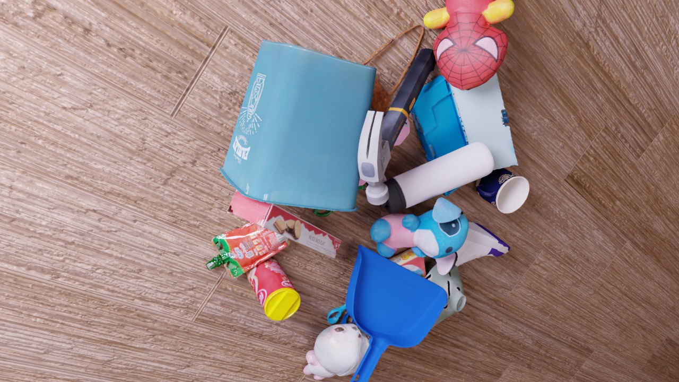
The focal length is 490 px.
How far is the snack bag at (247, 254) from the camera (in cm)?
89.0
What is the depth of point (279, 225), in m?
0.800
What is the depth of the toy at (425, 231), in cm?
97.9
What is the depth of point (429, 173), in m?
0.906
